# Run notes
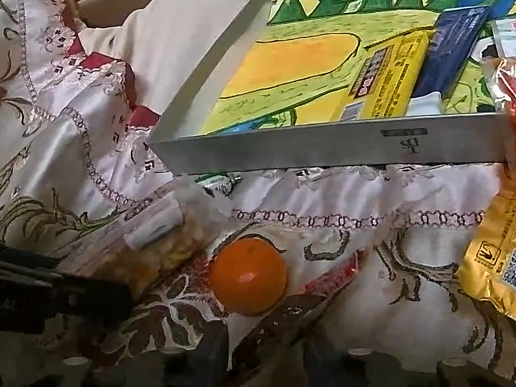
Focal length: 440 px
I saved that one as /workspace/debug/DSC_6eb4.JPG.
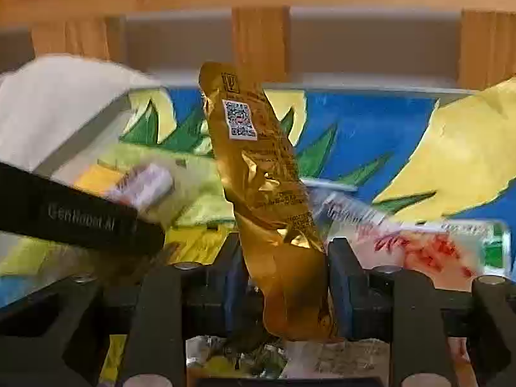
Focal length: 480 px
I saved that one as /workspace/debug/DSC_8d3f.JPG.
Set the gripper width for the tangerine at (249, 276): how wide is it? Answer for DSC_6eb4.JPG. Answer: 35 mm
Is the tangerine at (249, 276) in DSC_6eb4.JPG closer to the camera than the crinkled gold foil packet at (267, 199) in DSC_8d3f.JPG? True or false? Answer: false
